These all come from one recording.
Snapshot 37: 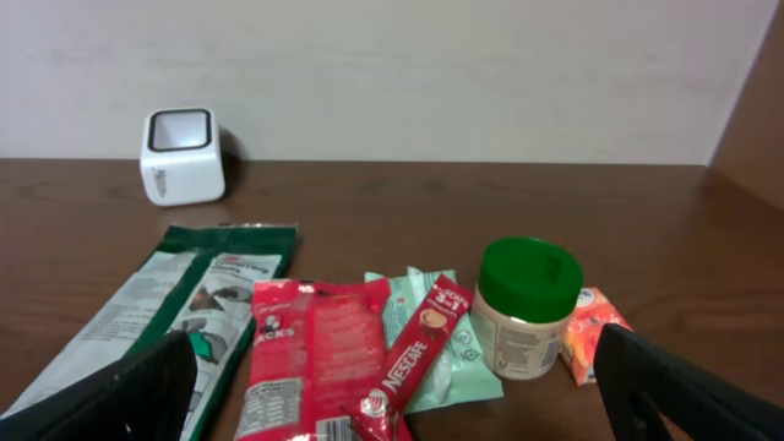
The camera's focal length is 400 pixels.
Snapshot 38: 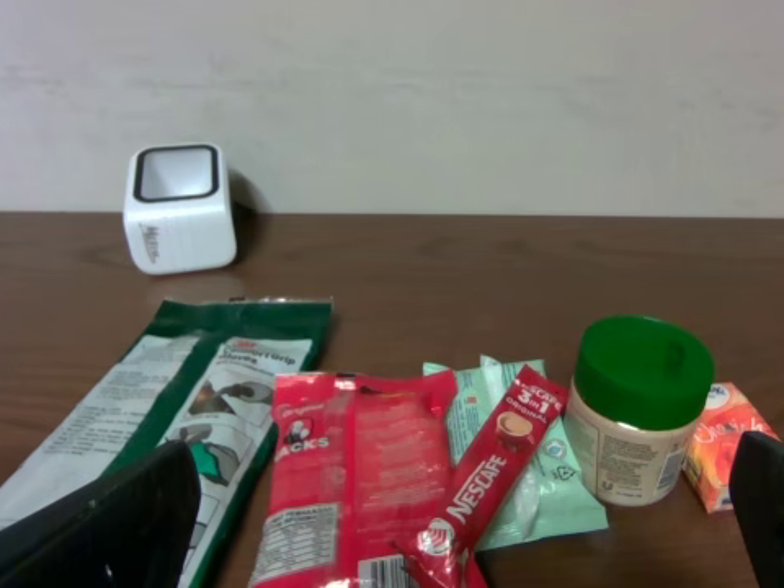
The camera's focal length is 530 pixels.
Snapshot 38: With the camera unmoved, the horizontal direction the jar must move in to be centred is left.
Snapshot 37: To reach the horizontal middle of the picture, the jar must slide left.
